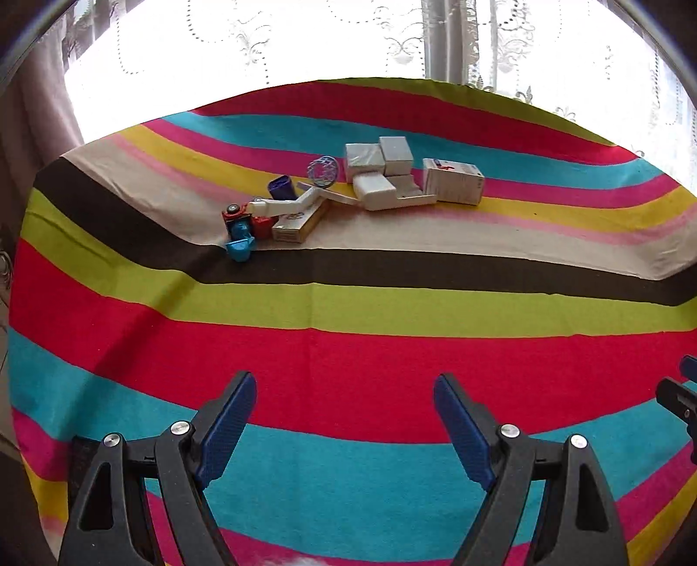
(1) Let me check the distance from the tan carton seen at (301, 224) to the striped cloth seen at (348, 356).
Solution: They're about 5.3 in apart.
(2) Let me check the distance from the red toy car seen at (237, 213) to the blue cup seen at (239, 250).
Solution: They're about 1.6 in apart.
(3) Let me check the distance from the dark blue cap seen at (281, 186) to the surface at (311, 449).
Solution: They're about 9.0 in apart.
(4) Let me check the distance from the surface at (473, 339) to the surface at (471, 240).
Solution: They're about 4.5 in apart.
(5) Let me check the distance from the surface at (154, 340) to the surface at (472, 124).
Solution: They're about 18.4 in apart.
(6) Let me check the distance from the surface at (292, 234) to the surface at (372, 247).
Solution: They're about 2.9 in apart.
